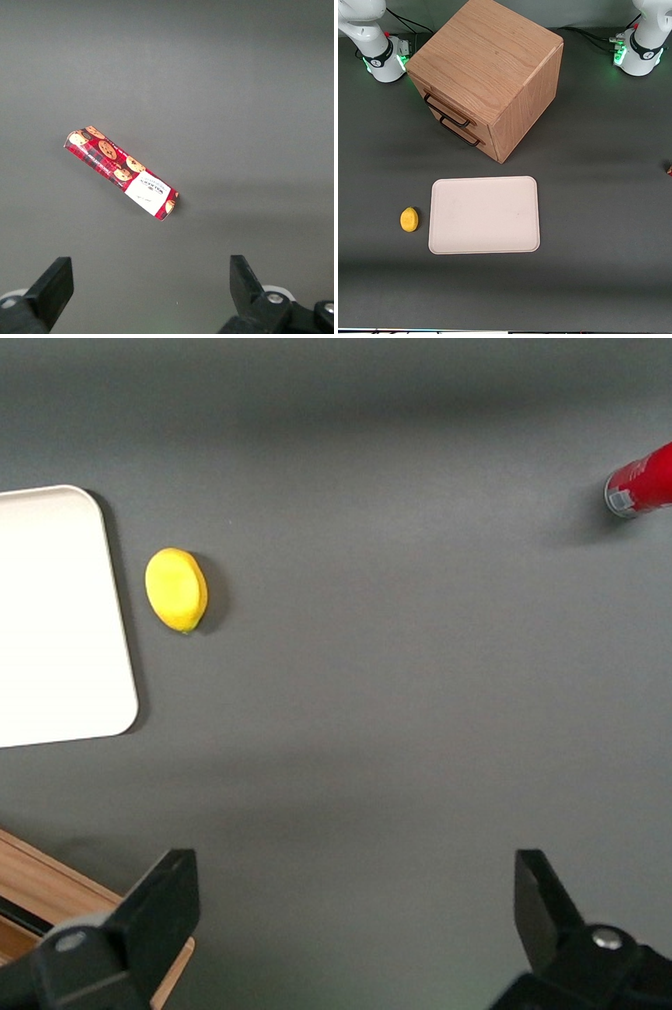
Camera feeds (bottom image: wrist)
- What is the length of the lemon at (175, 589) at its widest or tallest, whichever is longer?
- approx. 3.4 inches
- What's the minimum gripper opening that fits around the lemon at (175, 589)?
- approx. 2.4 inches
